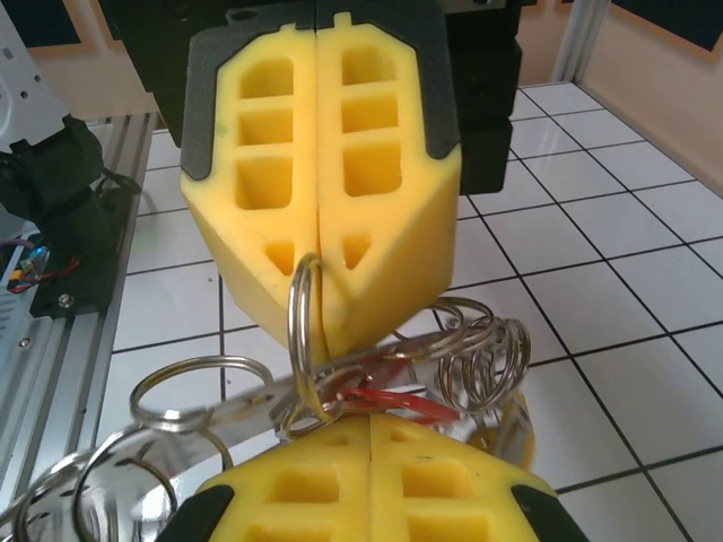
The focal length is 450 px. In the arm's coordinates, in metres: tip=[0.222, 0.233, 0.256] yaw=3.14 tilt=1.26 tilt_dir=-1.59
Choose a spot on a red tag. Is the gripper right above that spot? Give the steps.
Red tag: at (390, 402)
Where the gripper would land: (371, 440)
Offset right in the picture ≈ 0.004 m
Offset up in the picture ≈ 0.003 m
Picture right, in the arm's axes = (cos(yaw), sin(yaw)) = (cos(3.14), sin(3.14)) = (-1.000, 0.002)
Picture up, in the arm's axes = (-sin(yaw), cos(yaw)) = (-0.002, -1.000)
Move = offset right * picture right + offset up * picture up = 0.004 * (-1.000, 0.002) + 0.003 * (-0.002, -1.000) = (-0.004, -0.003) m
Target = tip + move = (0.222, 0.233) + (-0.004, -0.003) = (0.218, 0.230) m
Length of the move = sqrt((-0.004)^2 + (-0.003)^2) = 0.005 m
Lined up (within 0.02 m)? 0.005 < 0.02, so yes
